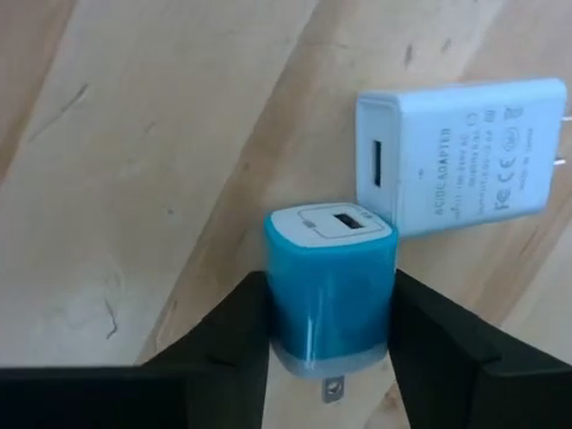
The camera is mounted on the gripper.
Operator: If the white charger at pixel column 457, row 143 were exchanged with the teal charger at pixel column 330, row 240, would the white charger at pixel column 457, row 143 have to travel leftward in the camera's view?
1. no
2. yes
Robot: 2
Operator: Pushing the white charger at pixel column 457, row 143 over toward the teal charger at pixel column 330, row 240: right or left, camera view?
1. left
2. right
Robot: 1
